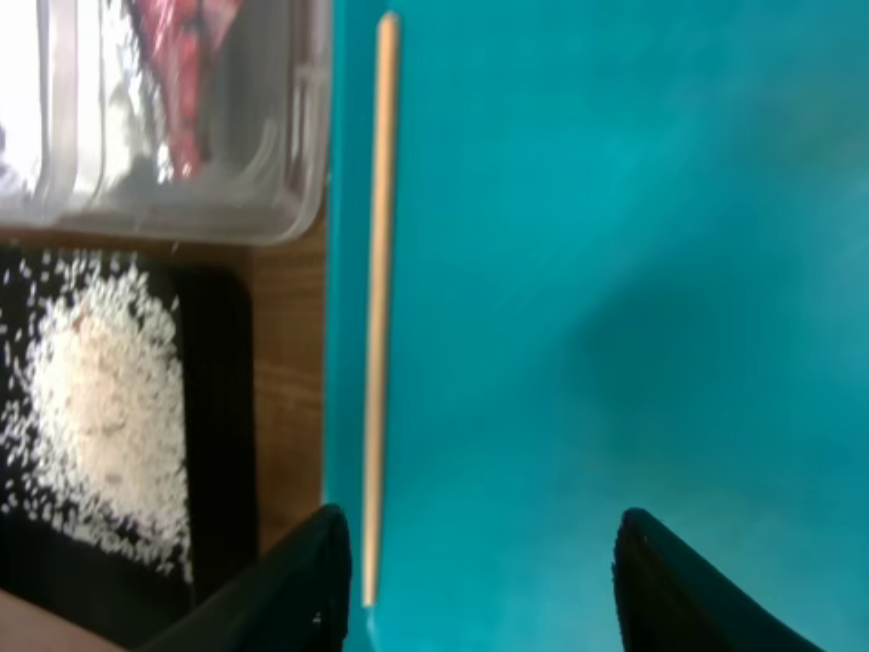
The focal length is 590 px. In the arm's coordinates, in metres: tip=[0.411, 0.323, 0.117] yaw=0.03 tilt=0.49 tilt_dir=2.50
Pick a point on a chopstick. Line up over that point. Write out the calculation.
Chopstick: pixel (395, 38)
Where the gripper would land: (615, 385)
Offset right in the picture ≈ -0.085 m
Offset up in the picture ≈ 0.125 m
Picture right, in the arm's axes = (cos(yaw), sin(yaw)) = (cos(0.03), sin(0.03)) = (1.000, 0.030)
Picture up, in the arm's axes = (-sin(yaw), cos(yaw)) = (-0.030, 1.000)
Move = offset right * picture right + offset up * picture up = -0.085 * (1.000, 0.030) + 0.125 * (-0.030, 1.000) = (-0.089, 0.122) m
Goal = tip + move = (0.411, 0.323) + (-0.089, 0.122) = (0.322, 0.445) m
Distance to move = sqrt((-0.089)^2 + 0.122^2) = 0.151 m
Lined up to begin with (within 0.02 m)? 0.151 >= 0.02, so no
